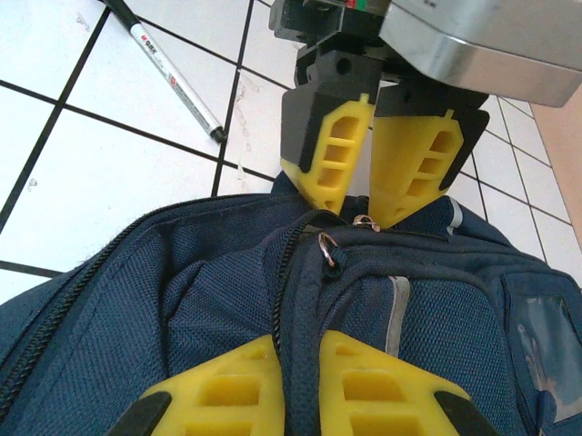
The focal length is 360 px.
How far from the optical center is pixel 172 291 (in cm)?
12.9

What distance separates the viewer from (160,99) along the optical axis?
0.246 m

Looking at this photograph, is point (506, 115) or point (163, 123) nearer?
point (163, 123)

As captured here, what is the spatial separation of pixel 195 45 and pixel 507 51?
0.847 ft

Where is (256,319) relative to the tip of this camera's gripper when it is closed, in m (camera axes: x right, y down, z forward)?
(-0.014, -0.001, 0.031)

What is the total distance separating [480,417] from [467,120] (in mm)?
129

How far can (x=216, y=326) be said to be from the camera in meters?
0.124

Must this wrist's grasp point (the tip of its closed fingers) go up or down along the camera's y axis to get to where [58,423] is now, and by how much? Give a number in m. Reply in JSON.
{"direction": "down", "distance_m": 0.022}

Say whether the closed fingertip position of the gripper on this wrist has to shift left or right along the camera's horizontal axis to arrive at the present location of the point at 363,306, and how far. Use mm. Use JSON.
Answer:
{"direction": "right", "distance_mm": 23}

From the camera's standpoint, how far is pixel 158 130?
0.236 meters

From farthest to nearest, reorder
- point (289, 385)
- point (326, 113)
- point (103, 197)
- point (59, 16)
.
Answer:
point (59, 16) → point (103, 197) → point (326, 113) → point (289, 385)

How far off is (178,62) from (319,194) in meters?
0.180

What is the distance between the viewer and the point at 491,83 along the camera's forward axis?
84mm

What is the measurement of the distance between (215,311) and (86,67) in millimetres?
195

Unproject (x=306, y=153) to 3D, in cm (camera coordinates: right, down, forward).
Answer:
(0.6, -2.8, 14.8)

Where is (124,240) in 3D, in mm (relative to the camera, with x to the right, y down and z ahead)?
(-59, 6, 126)

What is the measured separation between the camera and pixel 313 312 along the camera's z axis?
8.4 cm

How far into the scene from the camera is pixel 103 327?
112 mm

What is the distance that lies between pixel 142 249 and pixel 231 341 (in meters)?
0.045

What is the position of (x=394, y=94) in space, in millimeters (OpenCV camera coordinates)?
(50, -62, 173)

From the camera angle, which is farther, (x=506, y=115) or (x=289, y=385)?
(x=506, y=115)

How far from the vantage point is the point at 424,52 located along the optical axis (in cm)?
8.8

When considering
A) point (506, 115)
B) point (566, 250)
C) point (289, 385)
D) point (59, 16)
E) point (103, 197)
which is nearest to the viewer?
point (289, 385)

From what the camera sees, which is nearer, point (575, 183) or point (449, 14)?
point (449, 14)

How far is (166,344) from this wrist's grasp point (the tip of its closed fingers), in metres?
0.052

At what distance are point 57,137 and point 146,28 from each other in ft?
0.385

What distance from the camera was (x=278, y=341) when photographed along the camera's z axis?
0.079 m
